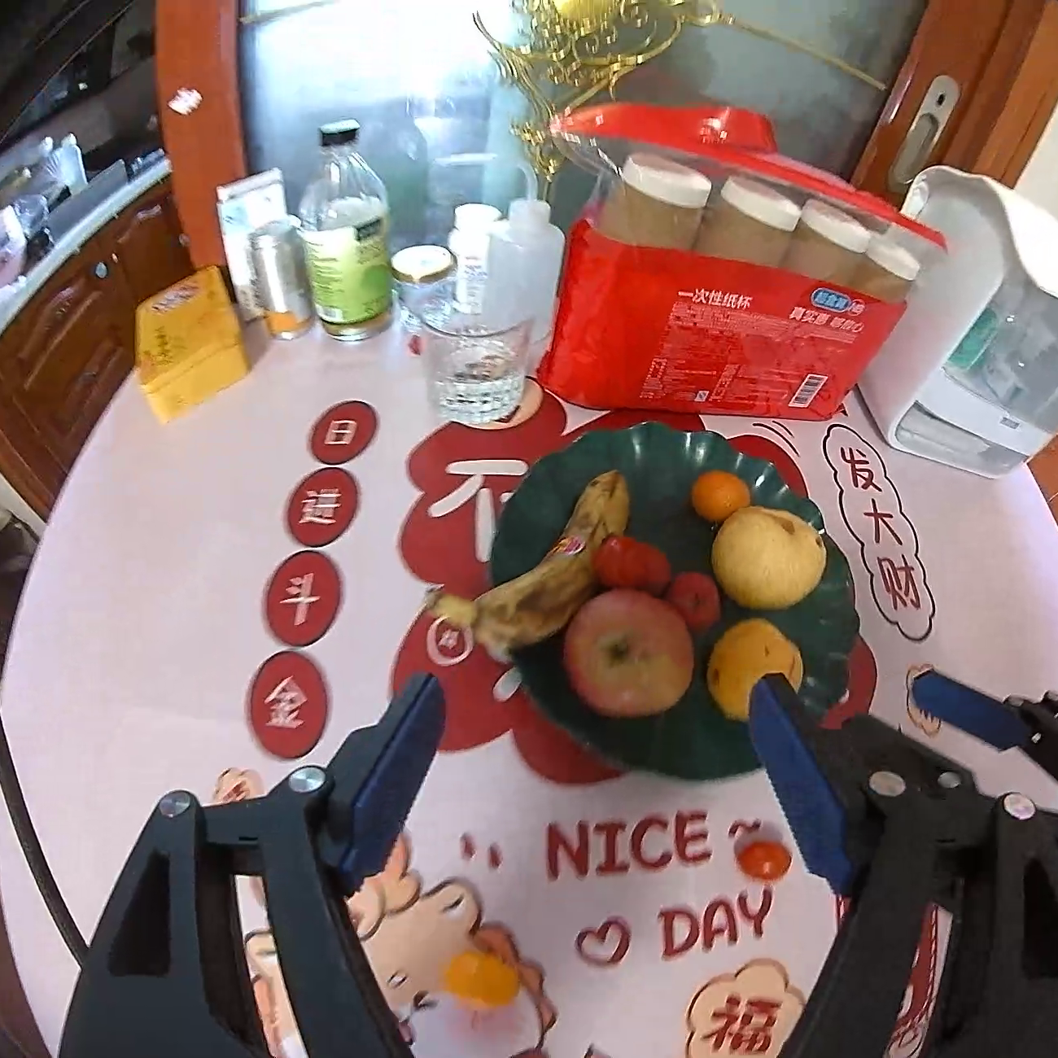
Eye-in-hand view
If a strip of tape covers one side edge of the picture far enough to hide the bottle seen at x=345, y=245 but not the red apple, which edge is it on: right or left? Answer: Left.
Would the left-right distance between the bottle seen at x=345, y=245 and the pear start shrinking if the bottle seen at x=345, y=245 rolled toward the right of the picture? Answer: Yes.
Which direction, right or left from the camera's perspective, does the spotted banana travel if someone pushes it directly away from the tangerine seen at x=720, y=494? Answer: Left.
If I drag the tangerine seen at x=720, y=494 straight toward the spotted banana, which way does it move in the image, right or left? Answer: Left.
